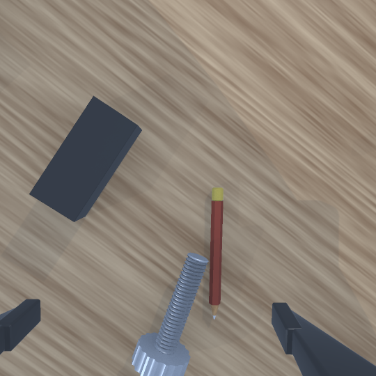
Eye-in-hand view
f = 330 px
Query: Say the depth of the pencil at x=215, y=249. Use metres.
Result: 0.238
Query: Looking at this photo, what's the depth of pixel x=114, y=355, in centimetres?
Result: 24.8
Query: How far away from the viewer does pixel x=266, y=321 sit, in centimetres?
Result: 25.1
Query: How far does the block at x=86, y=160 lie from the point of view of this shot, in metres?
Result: 0.213
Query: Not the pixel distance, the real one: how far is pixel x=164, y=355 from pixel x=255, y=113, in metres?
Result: 0.182
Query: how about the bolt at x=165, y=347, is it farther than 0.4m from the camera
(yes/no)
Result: no
